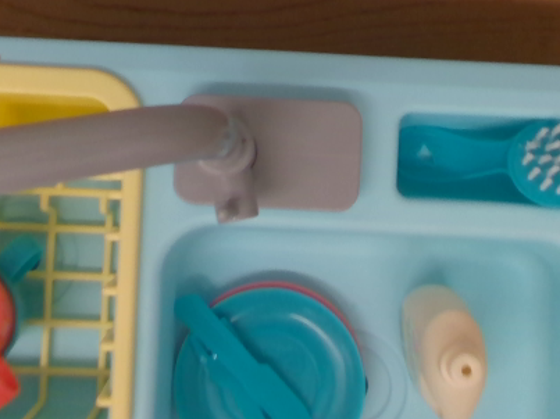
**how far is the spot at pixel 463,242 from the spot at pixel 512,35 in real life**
Roughly 13.0cm.

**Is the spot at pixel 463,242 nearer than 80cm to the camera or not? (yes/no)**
Yes.

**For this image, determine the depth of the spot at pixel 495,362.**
Roughly 45.8cm.

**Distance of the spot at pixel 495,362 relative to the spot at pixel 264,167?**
Roughly 17.8cm.

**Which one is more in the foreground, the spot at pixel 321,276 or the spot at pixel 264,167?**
The spot at pixel 264,167.

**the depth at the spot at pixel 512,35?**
Roughly 49.2cm.

